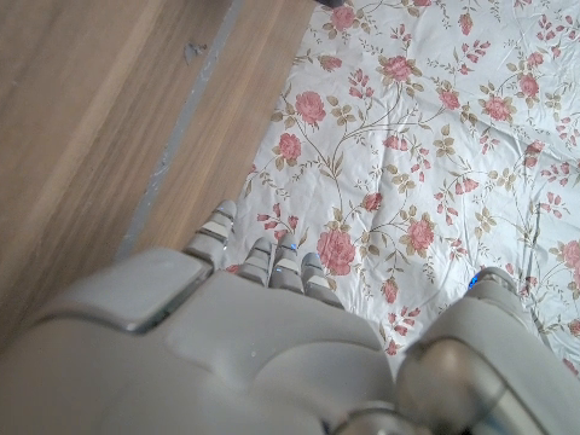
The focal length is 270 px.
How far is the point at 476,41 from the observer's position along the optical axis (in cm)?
58.5

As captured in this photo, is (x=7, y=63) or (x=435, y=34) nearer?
(x=7, y=63)

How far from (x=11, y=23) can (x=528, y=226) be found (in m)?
0.762

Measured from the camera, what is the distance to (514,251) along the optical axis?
52.6cm

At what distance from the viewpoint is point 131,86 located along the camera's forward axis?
0.587 feet

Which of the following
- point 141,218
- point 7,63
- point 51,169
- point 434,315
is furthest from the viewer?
point 434,315

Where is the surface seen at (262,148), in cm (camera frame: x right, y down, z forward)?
(-5.0, -12.4, 53.4)

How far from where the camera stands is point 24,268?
0.152 m

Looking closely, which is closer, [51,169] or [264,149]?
[51,169]

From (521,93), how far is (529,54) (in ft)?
0.310

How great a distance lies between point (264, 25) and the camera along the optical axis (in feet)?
1.140

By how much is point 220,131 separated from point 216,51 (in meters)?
0.083

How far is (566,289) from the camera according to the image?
514 millimetres

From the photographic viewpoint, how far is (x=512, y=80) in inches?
22.61

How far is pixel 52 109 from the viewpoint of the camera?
0.455 feet

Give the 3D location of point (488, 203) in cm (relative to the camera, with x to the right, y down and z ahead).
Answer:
(43.3, -2.8, 54.2)

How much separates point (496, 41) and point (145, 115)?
0.759 m

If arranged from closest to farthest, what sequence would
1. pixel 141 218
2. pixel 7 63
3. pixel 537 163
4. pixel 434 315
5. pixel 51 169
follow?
pixel 7 63
pixel 51 169
pixel 141 218
pixel 434 315
pixel 537 163

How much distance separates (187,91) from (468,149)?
57.0 cm

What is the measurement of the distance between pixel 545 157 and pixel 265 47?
2.109 feet

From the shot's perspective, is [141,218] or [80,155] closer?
[80,155]

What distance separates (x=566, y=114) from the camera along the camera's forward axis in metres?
0.567

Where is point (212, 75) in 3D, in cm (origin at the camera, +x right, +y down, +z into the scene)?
(-7.2, -12.3, 26.8)
